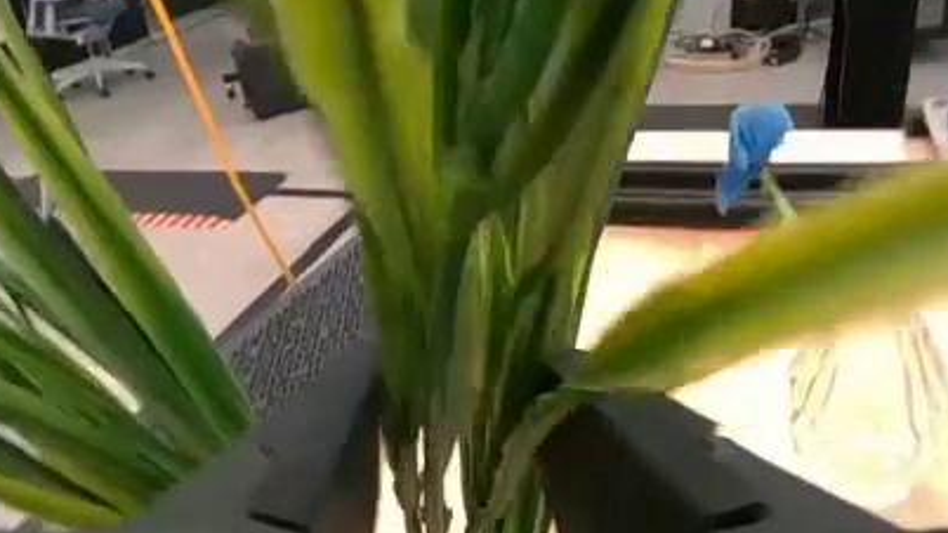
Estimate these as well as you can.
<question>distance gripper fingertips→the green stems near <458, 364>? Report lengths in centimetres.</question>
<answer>1.7 cm</answer>
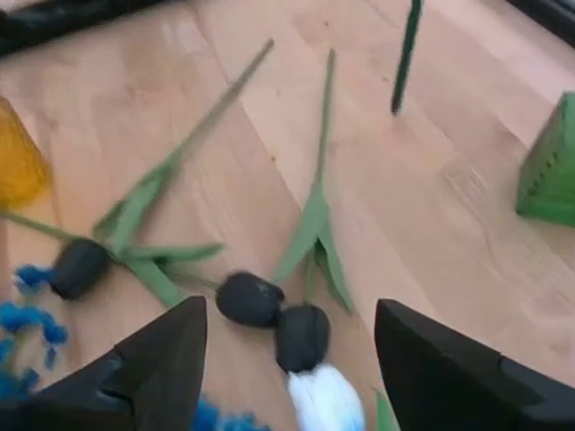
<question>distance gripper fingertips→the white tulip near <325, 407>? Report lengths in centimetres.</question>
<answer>14.3 cm</answer>
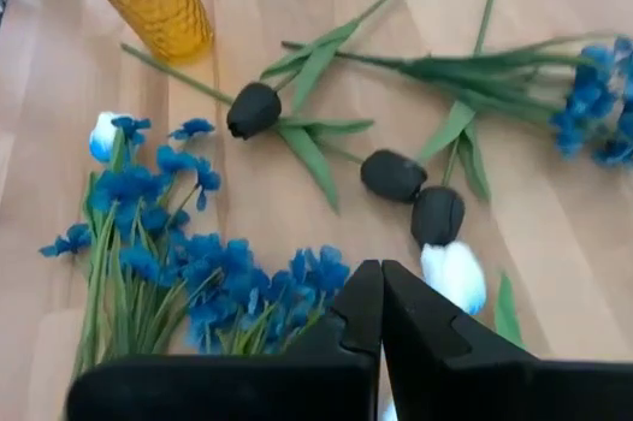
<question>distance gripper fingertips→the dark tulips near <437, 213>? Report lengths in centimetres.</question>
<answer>14.9 cm</answer>
